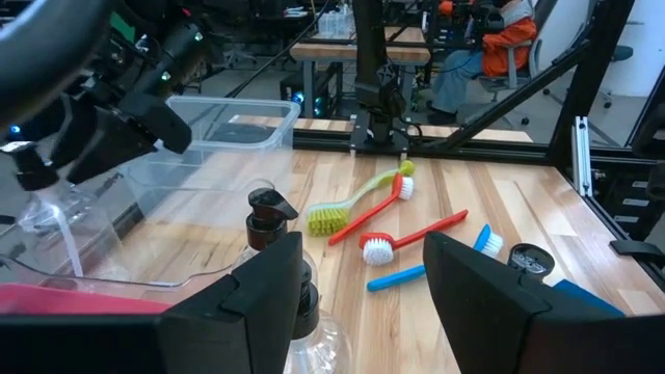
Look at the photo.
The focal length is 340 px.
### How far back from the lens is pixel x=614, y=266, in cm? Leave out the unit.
43.6

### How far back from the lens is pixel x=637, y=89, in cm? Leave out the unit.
300.5

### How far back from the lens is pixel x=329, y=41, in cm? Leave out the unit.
189.7

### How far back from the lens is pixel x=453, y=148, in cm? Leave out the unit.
69.3

